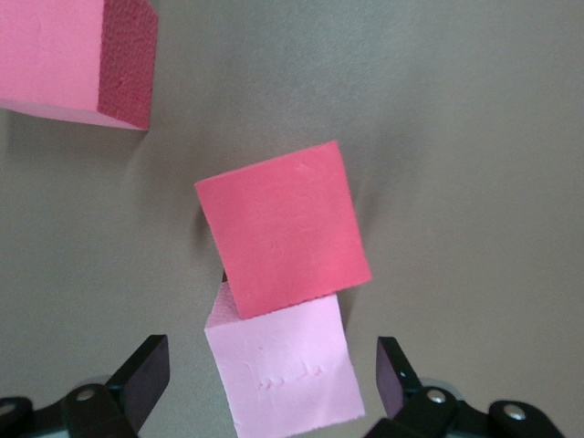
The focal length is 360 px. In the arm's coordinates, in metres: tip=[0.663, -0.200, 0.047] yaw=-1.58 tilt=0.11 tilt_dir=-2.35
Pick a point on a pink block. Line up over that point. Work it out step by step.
Pink block: pixel (280, 214)
Where the gripper would land: (272, 356)
Gap right in the image ≈ 0.005 m
Gap up in the image ≈ 0.067 m
Image right, in the arm's axes = (cos(yaw), sin(yaw)) = (cos(-1.58), sin(-1.58)) = (-0.009, -1.000)
Image up, in the arm's axes = (-sin(yaw), cos(yaw)) = (1.000, -0.009)
Move = gap right · image right + gap up · image up = 0.005 · (-0.009, -1.000) + 0.067 · (1.000, -0.009) = (0.067, -0.006) m
Goal = tip + move = (0.663, -0.200) + (0.067, -0.006) = (0.730, -0.206) m
Length of the move = √(0.067² + (-0.006)²) = 0.067 m
Lined up already (within 0.02 m)? 0.067 ≥ 0.02, so no
